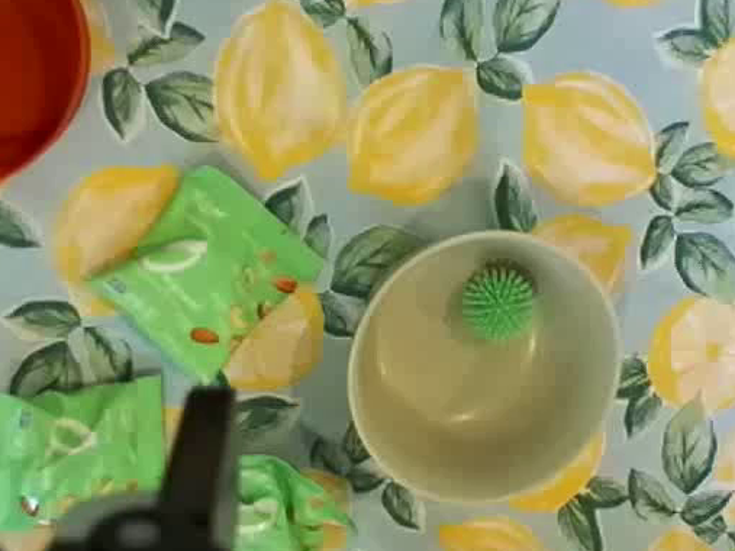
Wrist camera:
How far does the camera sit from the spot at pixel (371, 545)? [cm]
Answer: It's about 61.5 centimeters away.
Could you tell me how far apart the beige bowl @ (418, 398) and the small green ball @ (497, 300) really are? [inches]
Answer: Around 2.9 inches.
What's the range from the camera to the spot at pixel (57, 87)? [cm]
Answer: Maybe 51.4 centimeters.
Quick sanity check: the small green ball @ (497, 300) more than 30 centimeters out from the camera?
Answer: Yes.
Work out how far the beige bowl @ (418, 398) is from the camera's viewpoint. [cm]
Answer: Around 59.6 centimeters.
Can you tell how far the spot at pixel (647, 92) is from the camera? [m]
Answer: About 0.597 meters.
